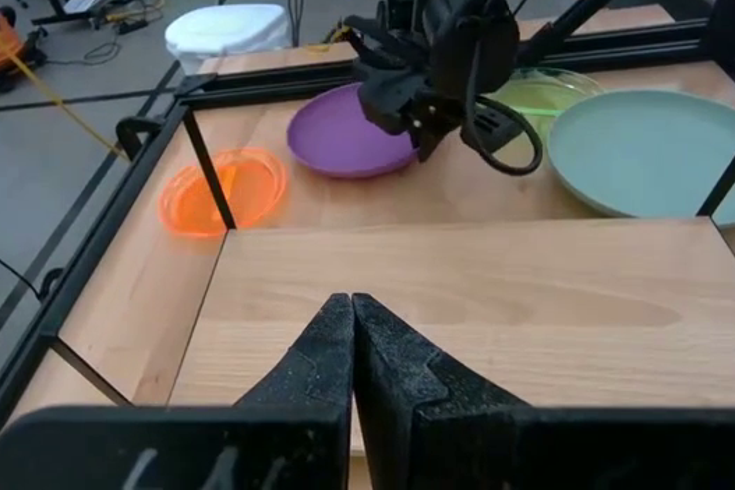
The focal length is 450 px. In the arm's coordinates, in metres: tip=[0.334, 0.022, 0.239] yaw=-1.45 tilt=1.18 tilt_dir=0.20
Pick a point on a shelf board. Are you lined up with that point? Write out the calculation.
Shelf board: at (462, 295)
Where the gripper would land, going straight down: below the image
Error right in the image ≈ 0.070 m
Error up in the image ≈ 0.160 m
Image right, in the arm's axes = (cos(yaw), sin(yaw)) = (cos(-1.45), sin(-1.45)) = (0.121, -0.993)
Image up, in the arm's axes = (-sin(yaw), cos(yaw)) = (0.993, 0.121)
Move = error right × image right + error up × image up = 0.070 × (0.121, -0.993) + 0.160 × (0.993, 0.121) = (0.167, -0.050) m
Target = tip + move = (0.334, 0.022) + (0.167, -0.050) = (0.501, -0.028) m
Distance to move = √(0.167² + (-0.050)²) = 0.174 m
Lined up (within 0.02 m)? 0.174 ≥ 0.02, so no
